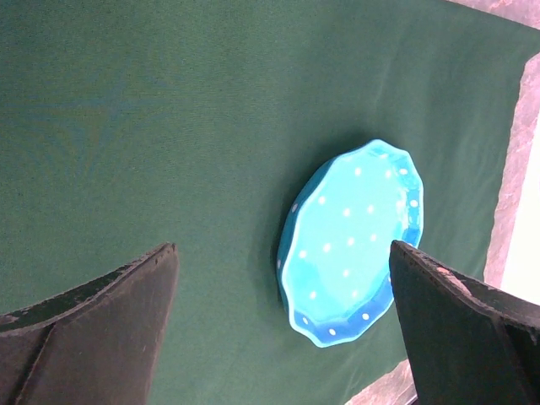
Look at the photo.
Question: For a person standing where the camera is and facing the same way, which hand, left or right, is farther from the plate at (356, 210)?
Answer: left

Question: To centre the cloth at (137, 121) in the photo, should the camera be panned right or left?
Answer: left

